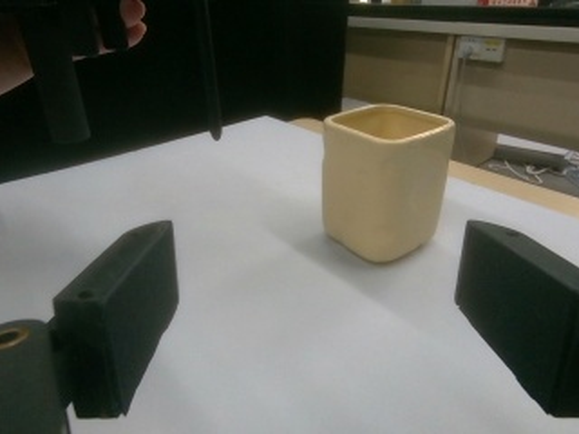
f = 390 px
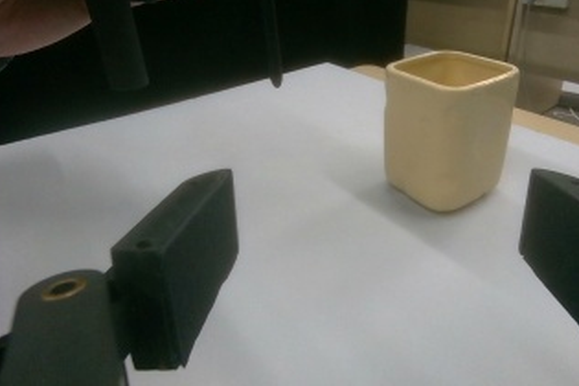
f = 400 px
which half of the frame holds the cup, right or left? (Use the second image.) right
